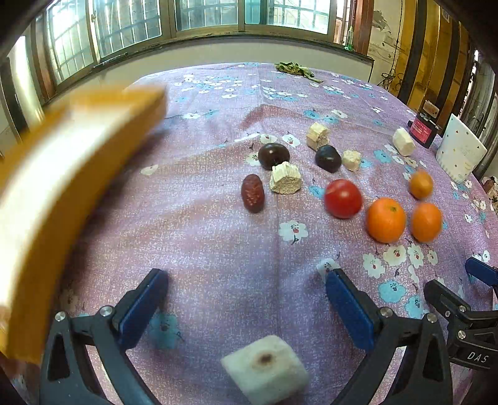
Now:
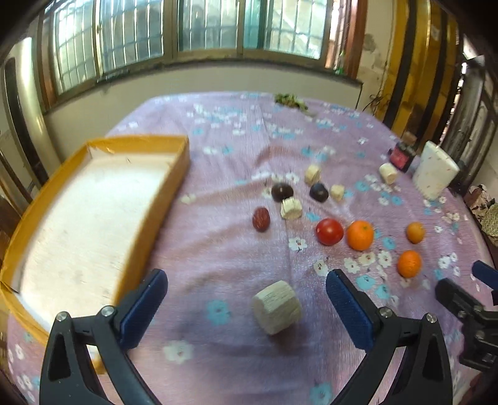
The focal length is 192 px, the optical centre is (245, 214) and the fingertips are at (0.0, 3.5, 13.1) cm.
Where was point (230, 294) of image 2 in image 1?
[183, 306]
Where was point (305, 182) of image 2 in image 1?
[308, 145]
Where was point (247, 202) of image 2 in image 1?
[225, 170]
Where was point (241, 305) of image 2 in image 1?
[198, 325]
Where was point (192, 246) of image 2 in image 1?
[140, 231]
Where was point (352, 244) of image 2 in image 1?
[375, 233]
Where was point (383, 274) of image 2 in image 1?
[416, 280]
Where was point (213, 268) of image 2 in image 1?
[164, 264]
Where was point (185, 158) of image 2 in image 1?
[158, 123]
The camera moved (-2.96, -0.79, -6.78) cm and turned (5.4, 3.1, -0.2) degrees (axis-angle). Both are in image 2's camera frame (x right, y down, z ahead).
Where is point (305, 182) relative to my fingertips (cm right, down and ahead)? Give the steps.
Match in image 1: (308, 145)
Lens distortion: too large to triangulate
Estimated depth ≈ 26.4 cm
Right of the camera ≈ 8.5 cm
Down from the camera ≈ -4.7 cm
From the fingertips = (right, down, depth) − fingertips = (8.5, -4.7, 26.4) − (0.0, 3.5, 13.1) = (8.5, -8.2, 13.3) cm
Is that point where the fingertips would close? no
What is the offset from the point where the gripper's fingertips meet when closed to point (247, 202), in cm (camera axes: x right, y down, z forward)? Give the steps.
Match in image 1: (225, 170)
Lens distortion: small
With the camera's turn undone = (225, 170) rotated by (-5.4, -3.1, 0.2) degrees = (215, 188)
Parallax in x = 215 − 247 = -32 px
Pixels from centre = 215 − 245 = -30 px
Depth = (focal length × move right − pixels from centre × move ahead) / parallax = (192 × (-2.96) − (-30) × (-6.78)) / (-32) = (-568.32 − 203.4) / (-32) = -771.72 / (-32) = 24.1 cm
Right of the camera = (x − centre x) × depth / focal length = (247 − 245) × 24.1 / 192 = 0.3 cm
Down from the camera = (y − centre y) × depth / focal length = (202 − 214) × 24.1 / 192 = -1.5 cm
From the fingertips = (right, down, depth) − fingertips = (0.3, -1.5, 24.1) − (0.0, 3.5, 13.1) = (0.3, -5.0, 11.0) cm
Is that point where the fingertips would close? no
